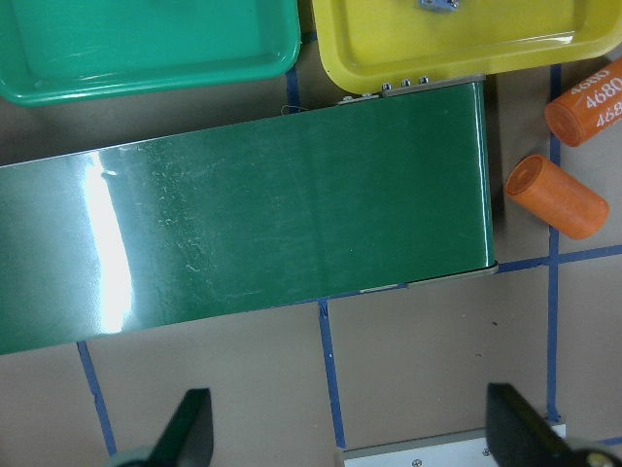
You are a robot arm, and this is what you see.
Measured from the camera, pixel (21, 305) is 36.3 cm away.
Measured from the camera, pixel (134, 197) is 34.7 cm away.
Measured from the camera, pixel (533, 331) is 47.7 cm away.
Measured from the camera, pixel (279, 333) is 46.1 cm away.
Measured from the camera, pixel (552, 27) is 39.7 cm away.
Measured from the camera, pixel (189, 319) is 37.2 cm away.
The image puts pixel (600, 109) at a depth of 38.1 cm.
